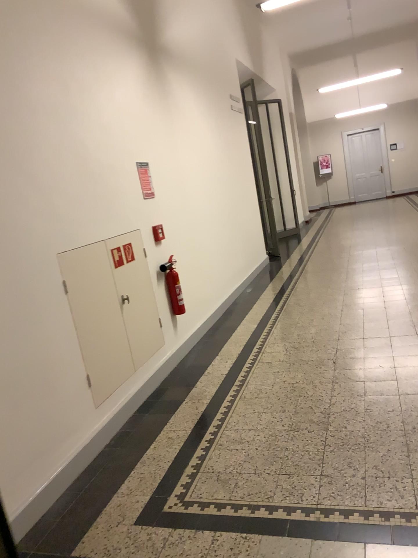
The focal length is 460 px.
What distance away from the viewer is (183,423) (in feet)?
9.73

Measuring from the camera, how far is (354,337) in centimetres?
381

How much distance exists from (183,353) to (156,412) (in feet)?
3.45

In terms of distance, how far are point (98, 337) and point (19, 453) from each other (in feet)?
3.03

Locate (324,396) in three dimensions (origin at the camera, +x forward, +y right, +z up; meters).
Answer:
(2.94, 0.74, -0.78)

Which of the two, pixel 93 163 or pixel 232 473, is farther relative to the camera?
pixel 93 163

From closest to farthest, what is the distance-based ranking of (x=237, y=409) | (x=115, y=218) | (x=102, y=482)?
(x=102, y=482) → (x=237, y=409) → (x=115, y=218)

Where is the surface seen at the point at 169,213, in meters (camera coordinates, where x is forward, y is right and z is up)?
(4.40, -0.36, 0.56)

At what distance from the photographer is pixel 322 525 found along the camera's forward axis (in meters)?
1.89

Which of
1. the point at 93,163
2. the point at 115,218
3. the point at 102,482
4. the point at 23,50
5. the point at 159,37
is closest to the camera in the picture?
the point at 102,482

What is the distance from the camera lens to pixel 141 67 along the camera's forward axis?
13.6ft

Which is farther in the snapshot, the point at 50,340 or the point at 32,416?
the point at 50,340

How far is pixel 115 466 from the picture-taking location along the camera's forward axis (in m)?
2.59

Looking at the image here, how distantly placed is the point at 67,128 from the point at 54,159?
0.29 metres

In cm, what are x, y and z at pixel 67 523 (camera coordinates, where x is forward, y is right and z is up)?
(219, -66, -118)

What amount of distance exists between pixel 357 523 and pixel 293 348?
1999 mm

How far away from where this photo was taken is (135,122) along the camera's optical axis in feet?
12.8

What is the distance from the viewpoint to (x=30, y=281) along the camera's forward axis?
246 centimetres

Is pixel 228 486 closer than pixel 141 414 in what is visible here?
Yes

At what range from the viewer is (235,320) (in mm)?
4977

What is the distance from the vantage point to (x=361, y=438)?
2.43 meters

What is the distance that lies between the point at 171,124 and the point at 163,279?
1684 millimetres

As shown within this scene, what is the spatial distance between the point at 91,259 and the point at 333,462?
1878mm
